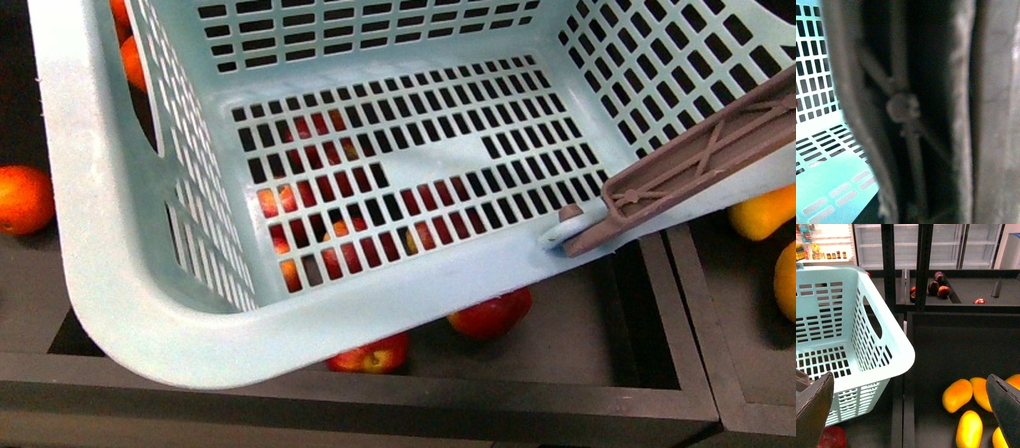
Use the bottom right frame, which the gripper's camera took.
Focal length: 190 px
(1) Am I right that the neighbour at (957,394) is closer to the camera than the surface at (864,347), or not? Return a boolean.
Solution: False
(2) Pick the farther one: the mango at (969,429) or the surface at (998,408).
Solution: mango at (969,429)
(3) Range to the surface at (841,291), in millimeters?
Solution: 404
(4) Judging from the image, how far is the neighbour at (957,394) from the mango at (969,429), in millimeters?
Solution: 109
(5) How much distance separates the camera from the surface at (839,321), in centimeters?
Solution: 43.7
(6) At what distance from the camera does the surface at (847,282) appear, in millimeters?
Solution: 388
